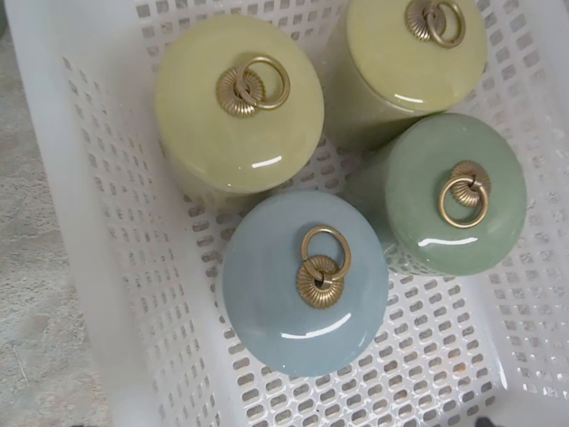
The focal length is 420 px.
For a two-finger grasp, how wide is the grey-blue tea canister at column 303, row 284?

Close to 7.6 cm.

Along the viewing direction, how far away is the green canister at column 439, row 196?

Depth: 20.2 cm.

